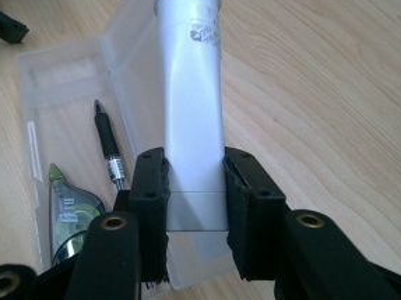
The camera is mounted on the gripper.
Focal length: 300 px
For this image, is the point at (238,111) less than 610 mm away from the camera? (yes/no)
Yes.
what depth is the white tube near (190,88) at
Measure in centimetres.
10.6 cm.
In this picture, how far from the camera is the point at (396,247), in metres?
0.221 m.
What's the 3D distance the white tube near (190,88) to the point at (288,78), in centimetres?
19.2 cm.
